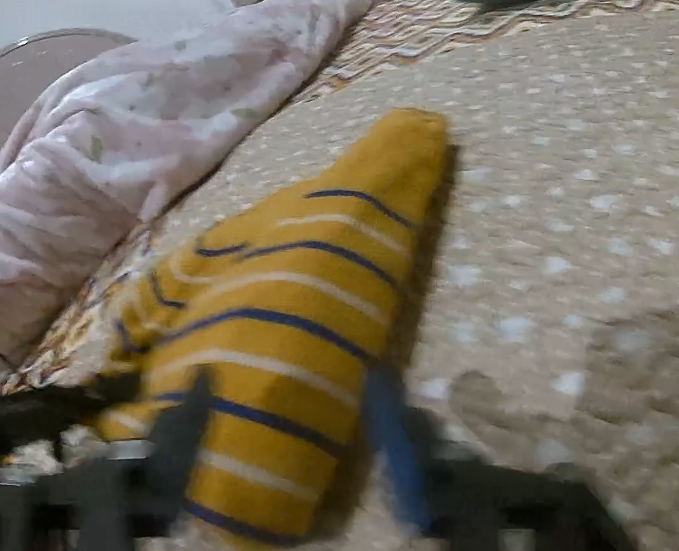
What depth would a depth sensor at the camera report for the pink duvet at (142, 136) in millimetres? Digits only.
545
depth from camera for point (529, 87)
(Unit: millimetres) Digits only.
329
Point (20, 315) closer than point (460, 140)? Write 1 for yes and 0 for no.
0
